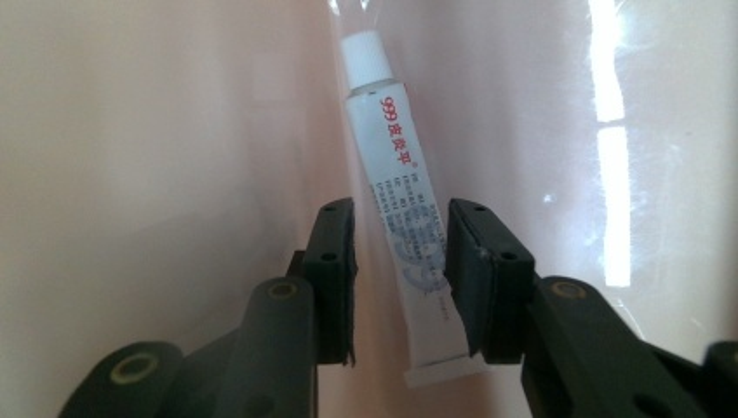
**Find out if the spot at pixel (643, 255) is farther than 80 mm from the camera
Write 1 for yes and 0 for no.**
1

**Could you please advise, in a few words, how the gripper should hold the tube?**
Gently, without squeezing it hard.

**Which object has the greater depth, the spot at pixel (449, 345) or the spot at pixel (423, 227)?**
The spot at pixel (449, 345).

**distance camera the ointment tube at (395, 187)**
Around 119 mm.

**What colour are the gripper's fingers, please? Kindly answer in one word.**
Black

**I need to know: is the spot at pixel (310, 324) nearer the camera than the spot at pixel (420, 192) is? Write 1 for yes and 0 for no.**
1

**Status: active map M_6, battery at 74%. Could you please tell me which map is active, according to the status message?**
The active map is M_6.

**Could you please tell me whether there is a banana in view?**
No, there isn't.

